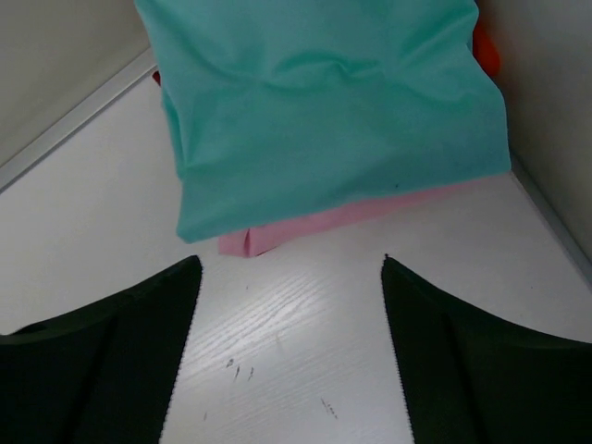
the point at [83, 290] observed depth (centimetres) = 37
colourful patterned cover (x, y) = Can't see any colourful patterned cover.
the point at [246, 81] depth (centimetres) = 23
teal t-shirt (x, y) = [324, 120]
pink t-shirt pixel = [305, 227]
